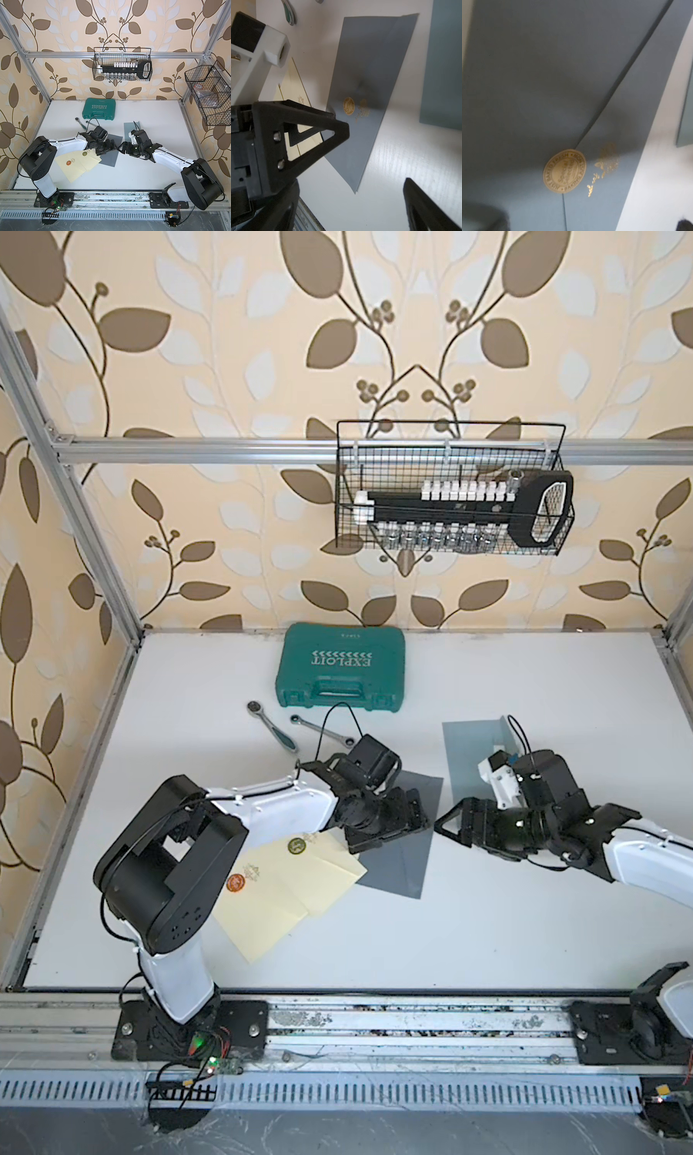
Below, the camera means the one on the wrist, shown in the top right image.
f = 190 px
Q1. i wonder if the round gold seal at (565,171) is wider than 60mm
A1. No.

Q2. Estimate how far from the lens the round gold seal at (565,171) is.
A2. 0.105m from the camera.

